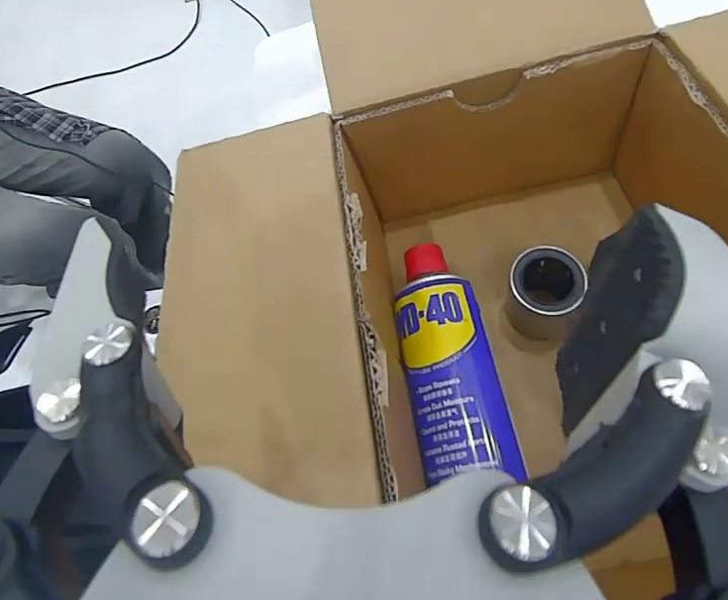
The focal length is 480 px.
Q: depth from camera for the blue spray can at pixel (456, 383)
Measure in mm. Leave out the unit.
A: 331
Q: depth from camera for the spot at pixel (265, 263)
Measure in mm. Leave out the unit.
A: 287
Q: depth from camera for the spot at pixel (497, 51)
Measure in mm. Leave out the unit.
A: 301
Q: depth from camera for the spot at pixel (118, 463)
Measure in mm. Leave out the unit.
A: 72
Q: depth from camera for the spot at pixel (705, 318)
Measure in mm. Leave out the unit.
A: 74
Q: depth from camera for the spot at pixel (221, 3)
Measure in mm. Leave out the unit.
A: 1659
